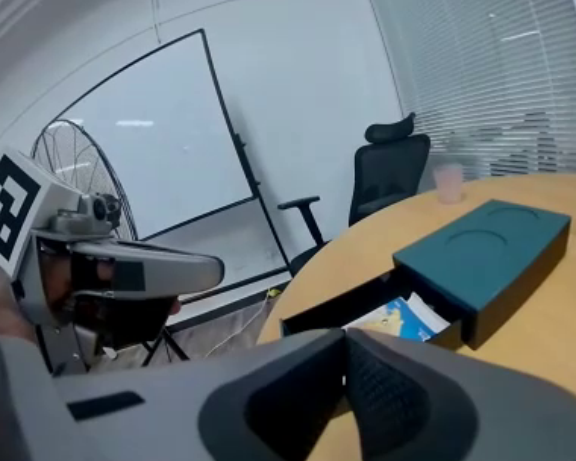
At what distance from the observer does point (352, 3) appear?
1.037 metres

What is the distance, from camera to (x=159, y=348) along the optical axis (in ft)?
5.519

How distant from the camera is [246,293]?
1.849 m

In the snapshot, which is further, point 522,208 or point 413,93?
point 413,93

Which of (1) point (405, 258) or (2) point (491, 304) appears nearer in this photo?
(2) point (491, 304)

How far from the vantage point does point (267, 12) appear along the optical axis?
1.133m

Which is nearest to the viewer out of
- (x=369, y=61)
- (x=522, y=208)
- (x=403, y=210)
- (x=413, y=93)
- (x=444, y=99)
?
(x=522, y=208)

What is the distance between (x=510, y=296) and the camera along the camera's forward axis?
164 millimetres

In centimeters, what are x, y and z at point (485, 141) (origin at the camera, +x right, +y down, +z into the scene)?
(80.9, -37.4, 68.4)

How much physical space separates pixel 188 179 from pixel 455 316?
1.208 meters

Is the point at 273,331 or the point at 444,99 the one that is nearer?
the point at 273,331

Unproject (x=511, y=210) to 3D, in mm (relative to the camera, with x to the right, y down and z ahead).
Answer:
(346, -28, 250)

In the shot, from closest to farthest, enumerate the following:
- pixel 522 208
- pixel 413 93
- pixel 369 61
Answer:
pixel 522 208, pixel 413 93, pixel 369 61

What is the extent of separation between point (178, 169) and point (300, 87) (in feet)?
2.783

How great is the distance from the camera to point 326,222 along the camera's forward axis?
5.013ft

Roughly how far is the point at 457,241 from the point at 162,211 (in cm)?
129.5

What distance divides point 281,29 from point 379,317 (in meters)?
1.639

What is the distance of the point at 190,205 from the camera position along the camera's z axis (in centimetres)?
117.7

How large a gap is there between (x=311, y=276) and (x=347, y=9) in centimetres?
163.3

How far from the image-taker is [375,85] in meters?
1.194

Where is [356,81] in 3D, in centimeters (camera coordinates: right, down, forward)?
(38.9, -93.0, 120.4)

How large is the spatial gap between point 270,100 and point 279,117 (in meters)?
0.119

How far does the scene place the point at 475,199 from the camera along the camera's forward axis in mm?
456
